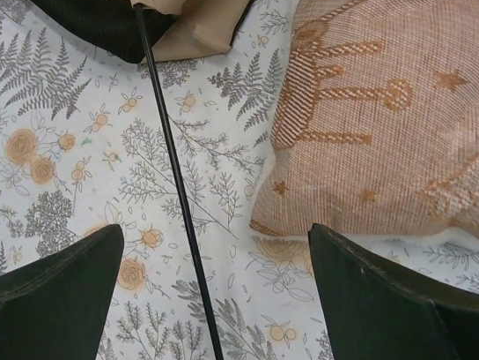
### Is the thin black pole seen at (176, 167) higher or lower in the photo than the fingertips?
higher

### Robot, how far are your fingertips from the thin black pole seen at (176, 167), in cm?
12.1 centimetres

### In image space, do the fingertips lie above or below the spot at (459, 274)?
above

